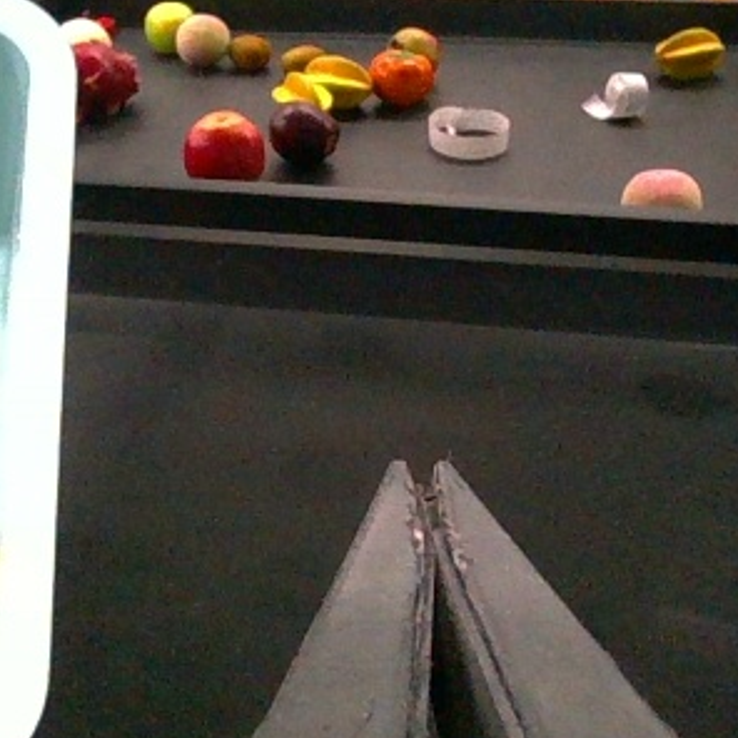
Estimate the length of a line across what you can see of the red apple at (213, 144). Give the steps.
Real size ≈ 8.5 cm
Edge pixels: (185, 144), (263, 144)
Apparent size = 263 - 185 = 78 px
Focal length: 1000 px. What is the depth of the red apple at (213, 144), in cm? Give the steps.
Distance = focal length * real size / apparent size = 1000 * 8.5 / 78 = 109.0 cm
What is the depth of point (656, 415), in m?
0.782
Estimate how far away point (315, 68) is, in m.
1.298
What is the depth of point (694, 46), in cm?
133.6
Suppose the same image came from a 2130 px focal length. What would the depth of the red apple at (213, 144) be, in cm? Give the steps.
Distance = focal length * real size / apparent size = 2130 * 8.5 / 78 = 232.1 cm
